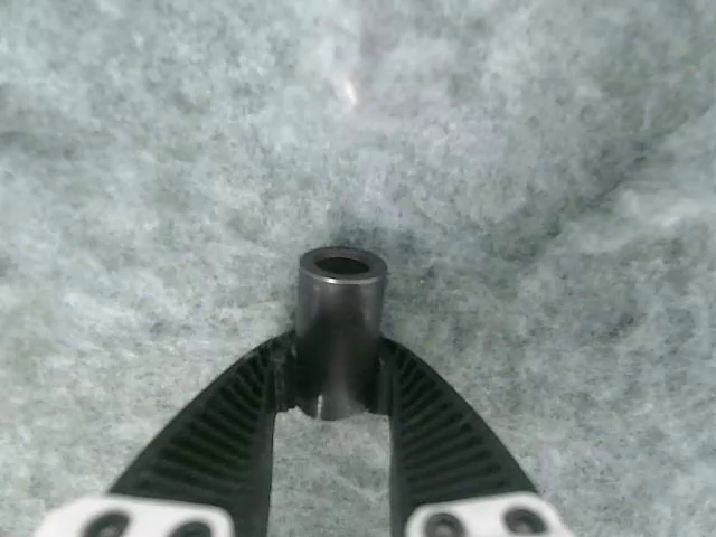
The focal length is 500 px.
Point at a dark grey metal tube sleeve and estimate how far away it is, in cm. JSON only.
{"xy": [341, 280], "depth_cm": 9.8}
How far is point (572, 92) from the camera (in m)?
0.11
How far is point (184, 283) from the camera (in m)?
0.12
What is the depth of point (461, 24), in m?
0.10
